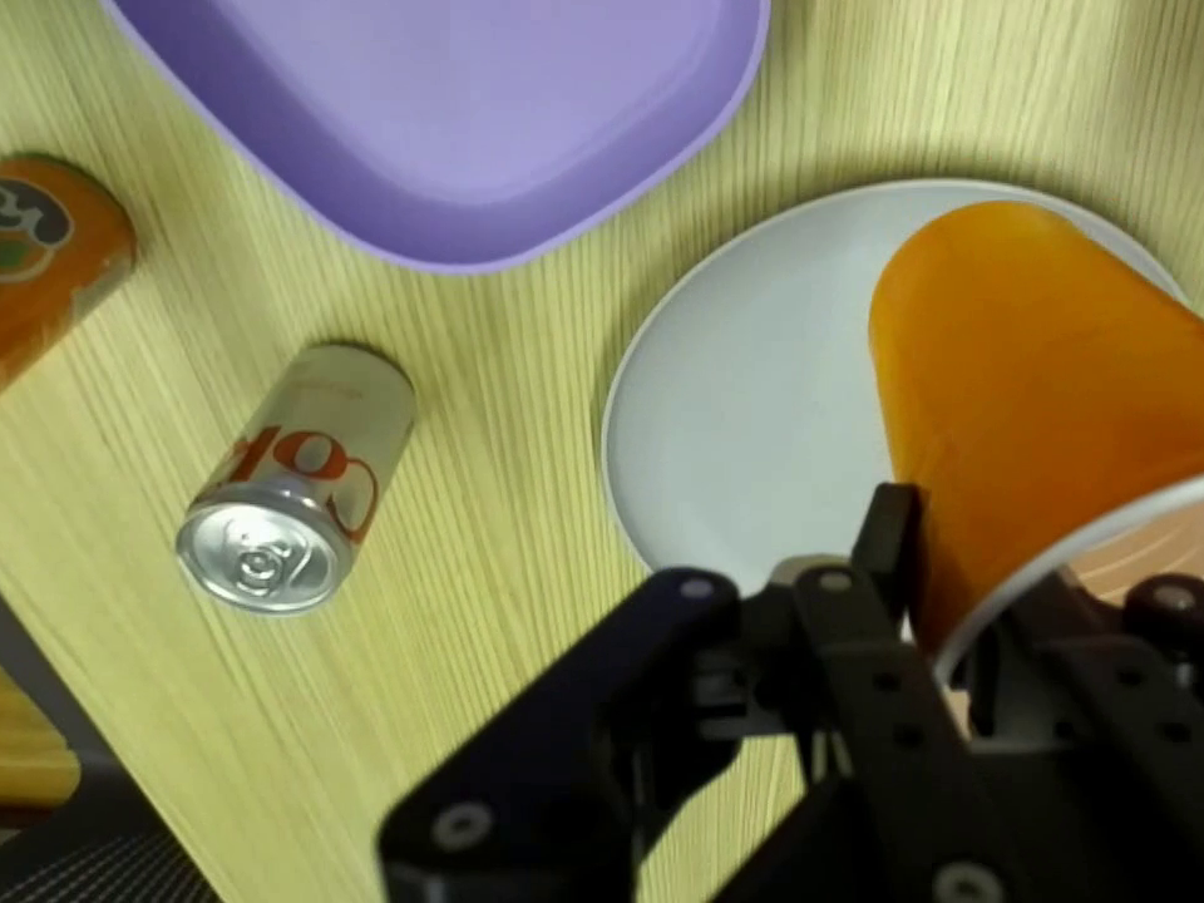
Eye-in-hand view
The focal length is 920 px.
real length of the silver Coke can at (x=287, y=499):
113mm.
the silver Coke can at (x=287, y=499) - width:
54mm.
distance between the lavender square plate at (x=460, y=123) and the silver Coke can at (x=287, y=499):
145mm.
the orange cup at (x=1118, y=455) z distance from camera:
121mm.
